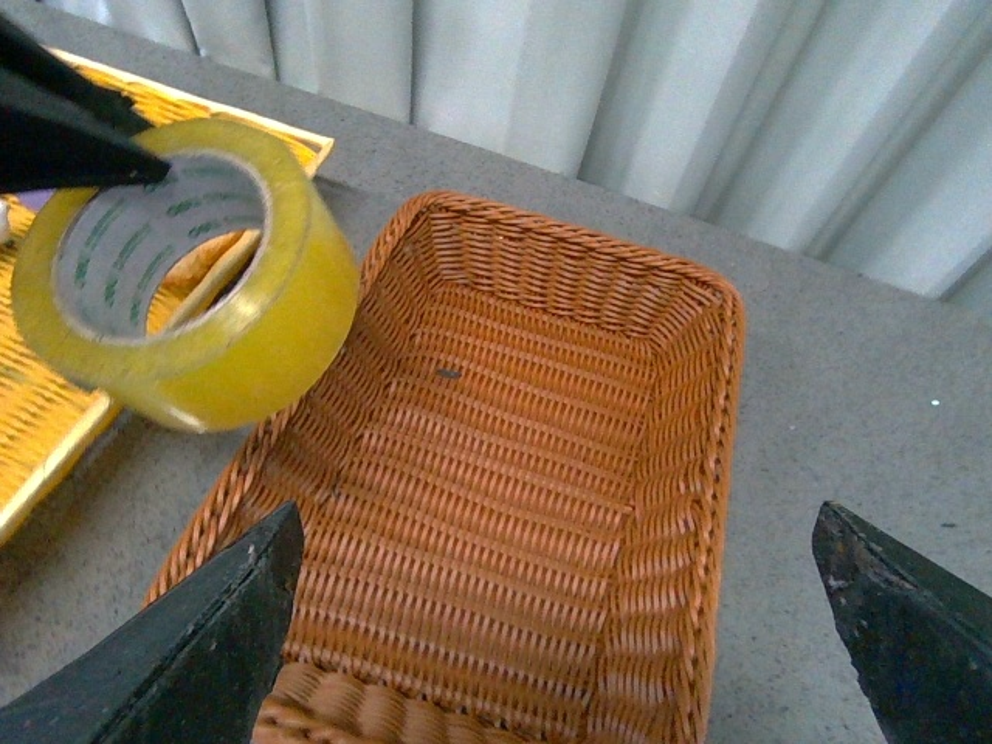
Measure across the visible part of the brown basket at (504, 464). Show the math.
True size ≈ 24.7 cm
Edge pixels: (238, 457), (726, 503)
Apparent size = sqrt((726 - 238)^2 + (503 - 457)^2) = 490 px
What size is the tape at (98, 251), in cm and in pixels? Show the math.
True size ≈ 10.0 cm
Edge pixels: (66, 376), (317, 194)
Apparent size = sqrt((317 - 66)^2 + (376 - 194)^2) = 310 px
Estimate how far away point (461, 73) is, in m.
0.546
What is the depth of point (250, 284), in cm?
20.0
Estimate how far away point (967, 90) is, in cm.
46.2
